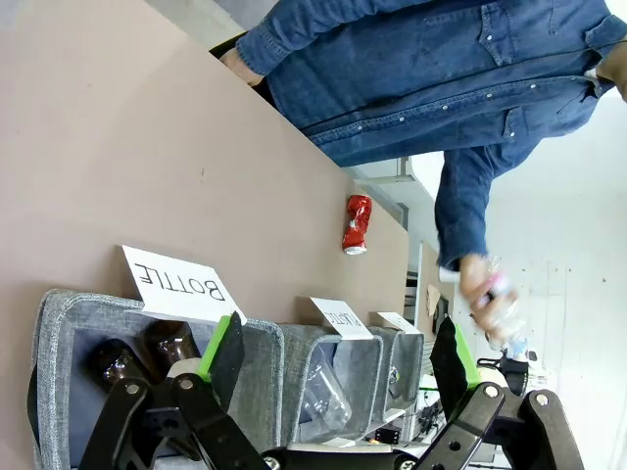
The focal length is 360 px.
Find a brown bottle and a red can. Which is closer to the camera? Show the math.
Brown bottle: pixel (168, 340), depth ≈ 34.2 cm
Red can: pixel (360, 205), depth ≈ 77.9 cm
Compare the depths: 34.2 < 77.9
Closer: brown bottle
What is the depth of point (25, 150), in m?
0.253
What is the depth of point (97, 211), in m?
0.327
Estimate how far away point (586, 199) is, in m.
3.017
